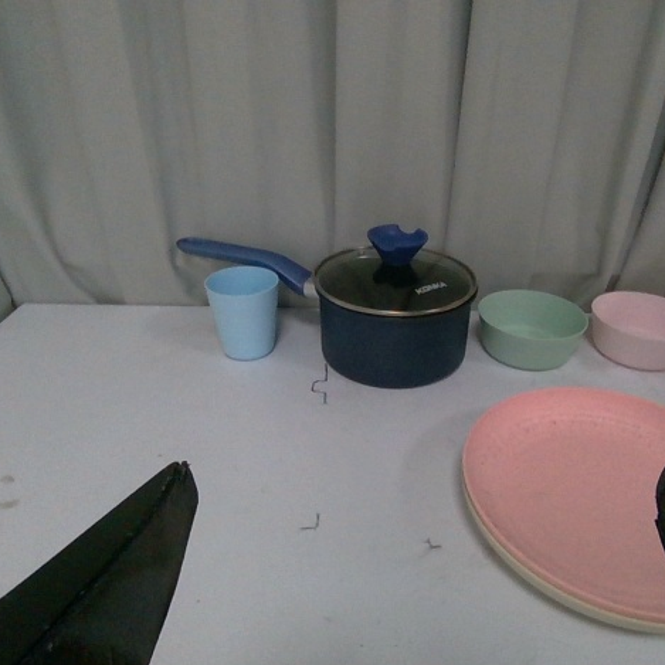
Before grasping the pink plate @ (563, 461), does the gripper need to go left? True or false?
False.
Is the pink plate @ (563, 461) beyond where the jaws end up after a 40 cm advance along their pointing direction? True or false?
False.
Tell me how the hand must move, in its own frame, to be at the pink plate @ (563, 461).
Right 15.9 cm, down 24.7 cm, forward 28.3 cm.
